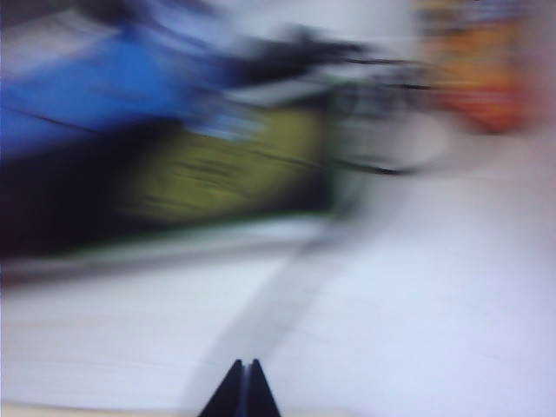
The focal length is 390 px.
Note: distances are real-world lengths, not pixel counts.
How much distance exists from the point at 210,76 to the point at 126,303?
0.346 meters

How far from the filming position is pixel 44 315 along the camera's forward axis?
1.328 ft

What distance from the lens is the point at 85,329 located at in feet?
1.219

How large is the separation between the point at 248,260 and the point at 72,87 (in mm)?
403

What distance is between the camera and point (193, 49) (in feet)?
1.828

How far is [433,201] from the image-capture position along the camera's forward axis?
1.179 feet

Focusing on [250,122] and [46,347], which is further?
[250,122]

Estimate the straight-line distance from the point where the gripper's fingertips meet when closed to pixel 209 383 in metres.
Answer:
0.216

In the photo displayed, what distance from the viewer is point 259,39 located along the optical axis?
676 mm

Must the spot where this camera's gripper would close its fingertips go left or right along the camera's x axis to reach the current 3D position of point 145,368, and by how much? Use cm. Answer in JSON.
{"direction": "left", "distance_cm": 10.1}

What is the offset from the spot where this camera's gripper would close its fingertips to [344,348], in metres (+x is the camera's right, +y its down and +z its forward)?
(0.051, 0.060, 0.177)

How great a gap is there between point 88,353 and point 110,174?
19.2 centimetres

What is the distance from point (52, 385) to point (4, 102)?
47.8 centimetres

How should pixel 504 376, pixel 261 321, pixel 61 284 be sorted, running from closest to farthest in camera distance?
pixel 504 376 → pixel 261 321 → pixel 61 284

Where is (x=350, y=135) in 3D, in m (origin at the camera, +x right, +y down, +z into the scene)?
(0.067, -0.071, 0.391)

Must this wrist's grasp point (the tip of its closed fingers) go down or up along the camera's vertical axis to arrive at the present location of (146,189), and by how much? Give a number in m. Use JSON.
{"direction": "up", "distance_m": 0.055}

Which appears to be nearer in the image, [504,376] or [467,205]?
[504,376]

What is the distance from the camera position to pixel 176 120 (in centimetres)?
53.8

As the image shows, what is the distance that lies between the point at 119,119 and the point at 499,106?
497mm

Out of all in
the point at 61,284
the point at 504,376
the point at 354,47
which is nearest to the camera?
the point at 504,376

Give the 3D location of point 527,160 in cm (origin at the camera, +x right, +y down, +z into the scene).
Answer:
(22.4, -4.3, 36.3)

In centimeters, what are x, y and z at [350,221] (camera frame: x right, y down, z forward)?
(6.4, 1.4, 37.3)

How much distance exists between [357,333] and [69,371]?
0.249 metres

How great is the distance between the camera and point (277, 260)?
36.4 cm

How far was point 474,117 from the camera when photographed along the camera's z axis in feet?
1.401

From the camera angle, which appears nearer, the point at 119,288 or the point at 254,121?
the point at 119,288

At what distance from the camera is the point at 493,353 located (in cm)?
23.8
